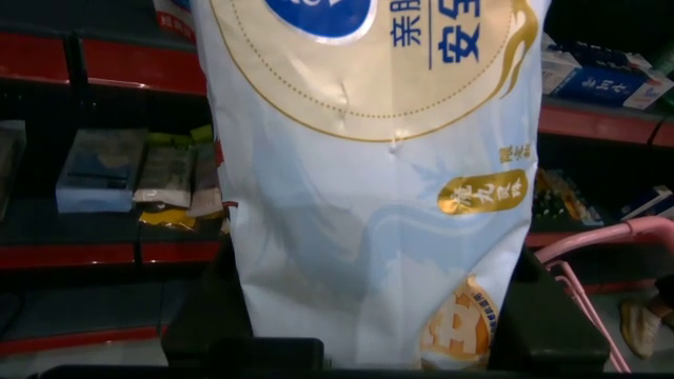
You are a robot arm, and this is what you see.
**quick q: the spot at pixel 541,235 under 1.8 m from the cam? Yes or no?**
yes

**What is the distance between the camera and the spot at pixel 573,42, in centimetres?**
54.6 cm

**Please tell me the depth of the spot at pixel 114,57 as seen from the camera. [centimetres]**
33.6 cm

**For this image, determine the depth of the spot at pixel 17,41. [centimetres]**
31.4 cm

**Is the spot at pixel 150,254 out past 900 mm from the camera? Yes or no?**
no

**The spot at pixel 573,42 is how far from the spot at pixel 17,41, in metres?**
0.713 m

